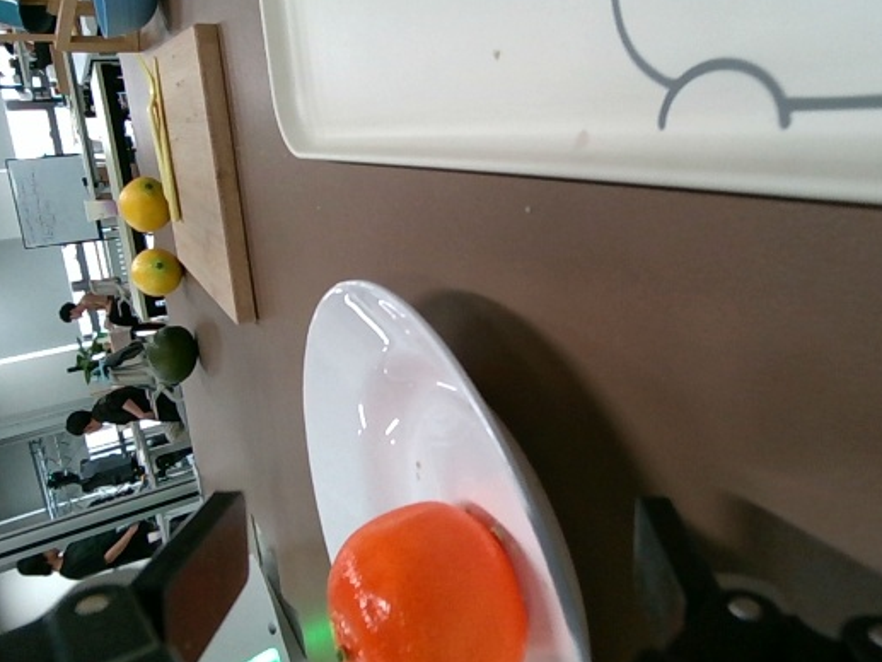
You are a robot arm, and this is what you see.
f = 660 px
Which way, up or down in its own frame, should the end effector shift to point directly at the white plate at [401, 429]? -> Down.
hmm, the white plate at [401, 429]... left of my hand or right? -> Left.
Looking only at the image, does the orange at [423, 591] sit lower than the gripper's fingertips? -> Yes.
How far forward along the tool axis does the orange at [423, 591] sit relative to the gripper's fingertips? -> 0.034 m.
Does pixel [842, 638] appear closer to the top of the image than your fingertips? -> No.
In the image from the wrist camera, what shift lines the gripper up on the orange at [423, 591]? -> Left 0.009 m, down 0.043 m.
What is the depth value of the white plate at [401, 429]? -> 0.281 m.
